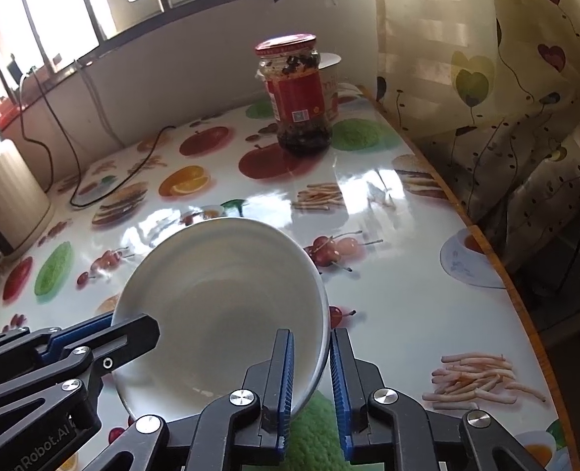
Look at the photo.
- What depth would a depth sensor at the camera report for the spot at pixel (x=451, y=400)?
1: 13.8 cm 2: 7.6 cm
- 1
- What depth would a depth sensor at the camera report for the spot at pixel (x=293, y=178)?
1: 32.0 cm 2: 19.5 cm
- 1
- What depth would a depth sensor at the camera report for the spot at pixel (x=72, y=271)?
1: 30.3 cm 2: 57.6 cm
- 1
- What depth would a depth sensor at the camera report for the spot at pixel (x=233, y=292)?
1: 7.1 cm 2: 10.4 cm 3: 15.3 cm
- 3
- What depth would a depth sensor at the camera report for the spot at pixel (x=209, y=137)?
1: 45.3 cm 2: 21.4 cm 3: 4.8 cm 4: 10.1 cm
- 1
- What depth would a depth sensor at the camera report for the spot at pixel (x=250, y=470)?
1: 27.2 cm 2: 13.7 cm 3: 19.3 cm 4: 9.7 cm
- 2
